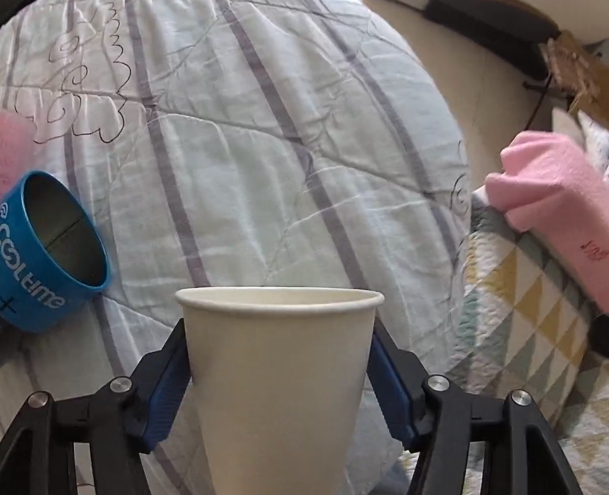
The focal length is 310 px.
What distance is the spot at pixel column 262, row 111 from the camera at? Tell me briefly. Looks like 15.4 cm.
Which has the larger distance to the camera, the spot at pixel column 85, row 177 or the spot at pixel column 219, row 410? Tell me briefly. The spot at pixel column 85, row 177, by depth.
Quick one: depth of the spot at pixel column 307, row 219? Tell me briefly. About 14.7 cm from the camera.
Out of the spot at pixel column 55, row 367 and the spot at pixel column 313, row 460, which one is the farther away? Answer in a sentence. The farther one is the spot at pixel column 55, row 367.
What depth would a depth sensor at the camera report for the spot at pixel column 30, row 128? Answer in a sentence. Its depth is about 13.6 cm.
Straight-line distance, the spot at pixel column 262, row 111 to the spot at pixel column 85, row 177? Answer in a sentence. That's roughly 10.8 cm.
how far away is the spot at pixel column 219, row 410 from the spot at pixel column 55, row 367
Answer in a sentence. My estimate is 11.7 cm.
